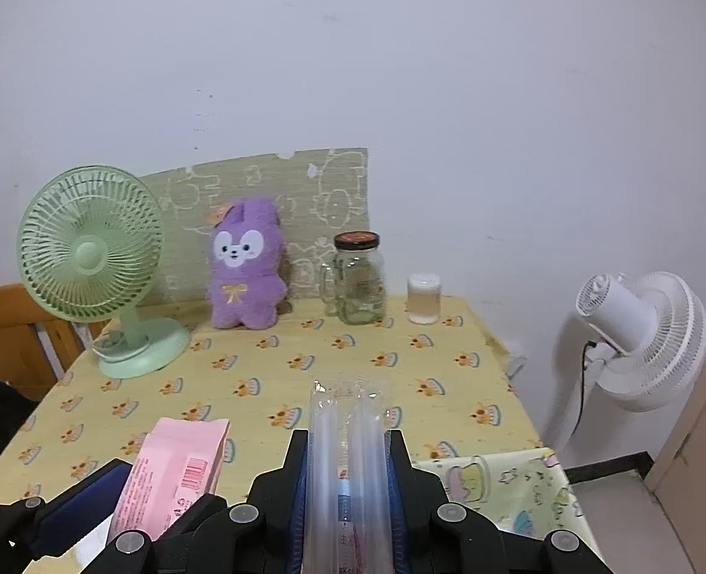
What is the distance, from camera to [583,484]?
3.304 feet

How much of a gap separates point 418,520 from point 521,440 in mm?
348

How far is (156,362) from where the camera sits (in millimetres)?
516

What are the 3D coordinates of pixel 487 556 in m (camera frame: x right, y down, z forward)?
(0.028, 0.052, 0.056)

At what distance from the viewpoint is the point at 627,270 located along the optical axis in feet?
2.290

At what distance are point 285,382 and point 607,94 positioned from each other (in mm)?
809

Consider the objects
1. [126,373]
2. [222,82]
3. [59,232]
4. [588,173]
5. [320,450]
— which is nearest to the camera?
[320,450]

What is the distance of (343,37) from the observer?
0.541 metres

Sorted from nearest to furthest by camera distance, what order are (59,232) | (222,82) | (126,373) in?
(59,232) → (126,373) → (222,82)

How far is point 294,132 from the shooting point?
1.992 feet

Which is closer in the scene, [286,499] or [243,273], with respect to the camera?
[286,499]

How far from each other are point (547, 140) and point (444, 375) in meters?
0.492

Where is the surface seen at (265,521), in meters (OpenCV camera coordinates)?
(-0.019, 0.050, 0.068)

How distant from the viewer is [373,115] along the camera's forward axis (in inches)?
23.59

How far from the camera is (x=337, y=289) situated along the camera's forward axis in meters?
0.601

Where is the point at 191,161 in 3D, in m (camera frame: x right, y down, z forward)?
(-0.289, -0.239, 0.615)

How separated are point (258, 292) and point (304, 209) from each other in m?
0.174

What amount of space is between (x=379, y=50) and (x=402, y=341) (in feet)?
1.624

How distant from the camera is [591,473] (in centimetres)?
99.0

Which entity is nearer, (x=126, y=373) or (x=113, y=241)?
(x=113, y=241)

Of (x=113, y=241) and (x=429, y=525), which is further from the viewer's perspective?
(x=113, y=241)

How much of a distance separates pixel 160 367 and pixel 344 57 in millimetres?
590

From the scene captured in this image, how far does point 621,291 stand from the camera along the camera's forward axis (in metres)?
0.538
